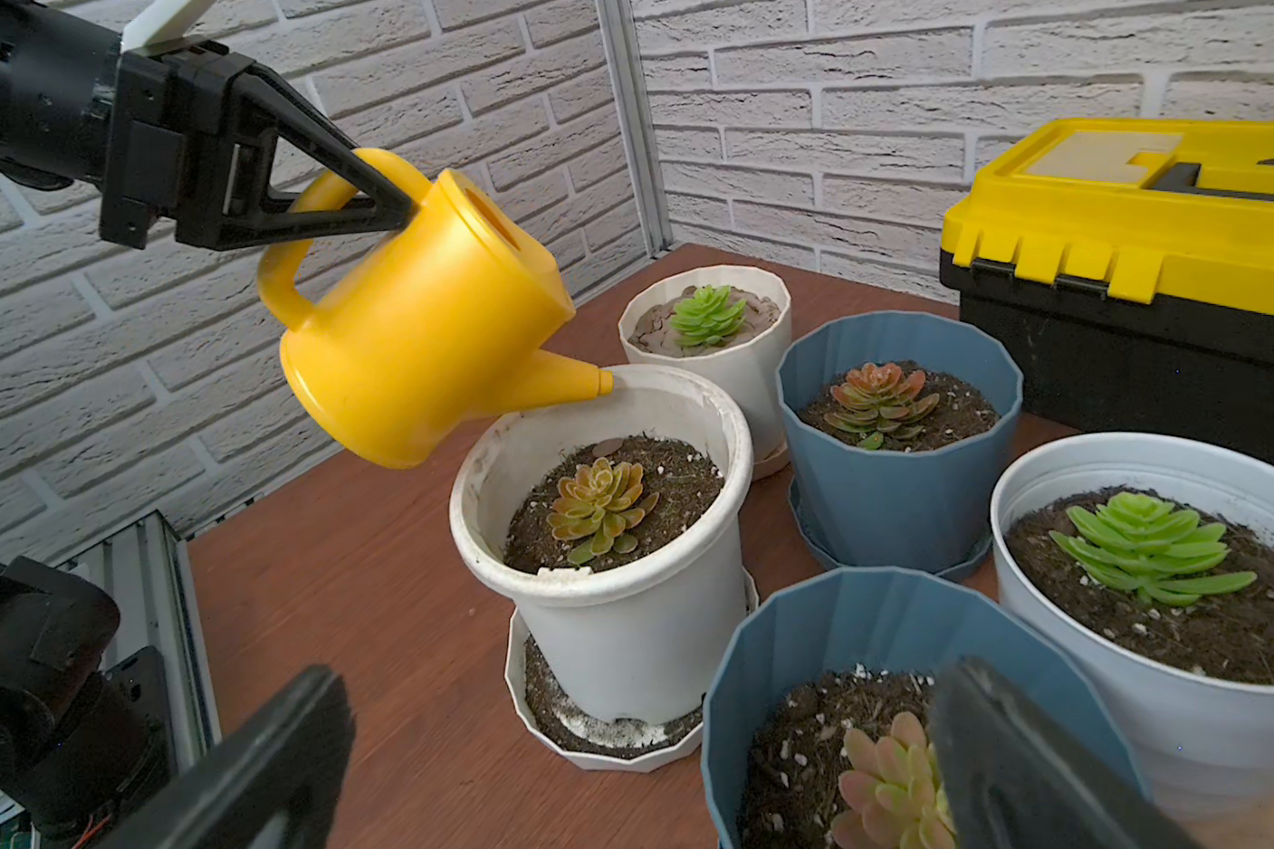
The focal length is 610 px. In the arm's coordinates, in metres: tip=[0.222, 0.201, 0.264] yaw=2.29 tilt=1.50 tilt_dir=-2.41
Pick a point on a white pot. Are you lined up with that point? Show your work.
White pot: pixel (1221, 739)
Spot straight below the gripper: below the picture
Offset right in the picture: about 0.166 m
Offset up in the picture: about 0.063 m
Picture right, in the arm's axes = (cos(yaw), sin(yaw)) = (cos(2.29), sin(2.29)) = (-0.659, 0.752)
Picture up, in the arm's axes = (-sin(yaw), cos(yaw)) = (-0.752, -0.659)
Move = offset right * picture right + offset up * picture up = 0.166 * (-0.659, 0.752) + 0.063 * (-0.752, -0.659) = (-0.157, 0.083) m
Goal = tip + move = (0.222, 0.201) + (-0.157, 0.083) = (0.065, 0.284) m
Distance to move = sqrt((-0.157)^2 + 0.083^2) = 0.178 m
Lined up (within 0.02 m)? 0.178 >= 0.02, so no
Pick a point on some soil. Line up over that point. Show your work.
Soil: pixel (1264, 634)
Spot straight below the gripper: below the picture
Offset right in the picture: about 0.210 m
Offset up in the picture: about 0.100 m
Picture right, in the arm's axes = (cos(yaw), sin(yaw)) = (cos(2.29), sin(2.29)) = (-0.659, 0.752)
Picture up, in the arm's axes = (-sin(yaw), cos(yaw)) = (-0.752, -0.659)
Move = offset right * picture right + offset up * picture up = 0.210 * (-0.659, 0.752) + 0.100 * (-0.752, -0.659) = (-0.214, 0.092) m
Goal = tip + move = (0.222, 0.201) + (-0.214, 0.092) = (0.008, 0.293) m
Distance to move = sqrt((-0.214)^2 + 0.092^2) = 0.233 m
Already lined up (within 0.02 m)? 0.233 >= 0.02, so no
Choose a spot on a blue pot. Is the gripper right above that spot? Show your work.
Blue pot: pixel (902, 509)
Spot straight below the gripper: below the picture
Offset right in the picture: about 0.103 m
Offset up in the picture: about 0.193 m
Picture right, in the arm's axes = (cos(yaw), sin(yaw)) = (cos(2.29), sin(2.29)) = (-0.659, 0.752)
Picture up, in the arm's axes = (-sin(yaw), cos(yaw)) = (-0.752, -0.659)
Move = offset right * picture right + offset up * picture up = 0.103 * (-0.659, 0.752) + 0.193 * (-0.752, -0.659) = (-0.213, -0.050) m
Goal = tip + move = (0.222, 0.201) + (-0.213, -0.050) = (0.009, 0.151) m
Distance to move = sqrt((-0.213)^2 + (-0.050)^2) = 0.219 m
Lined up (within 0.02 m)? 0.219 >= 0.02, so no
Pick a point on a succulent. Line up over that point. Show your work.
Succulent: pixel (1143, 543)
Spot straight below the gripper: below the picture
Offset right in the picture: about 0.181 m
Offset up in the picture: about 0.130 m
Picture right, in the arm's axes = (cos(yaw), sin(yaw)) = (cos(2.29), sin(2.29)) = (-0.659, 0.752)
Picture up, in the arm's axes = (-sin(yaw), cos(yaw)) = (-0.752, -0.659)
Move = offset right * picture right + offset up * picture up = 0.181 * (-0.659, 0.752) + 0.130 * (-0.752, -0.659) = (-0.217, 0.050) m
Goal = tip + move = (0.222, 0.201) + (-0.217, 0.050) = (0.005, 0.251) m
Distance to move = sqrt((-0.217)^2 + 0.050^2) = 0.223 m
Already lined up (within 0.02 m)? 0.223 >= 0.02, so no
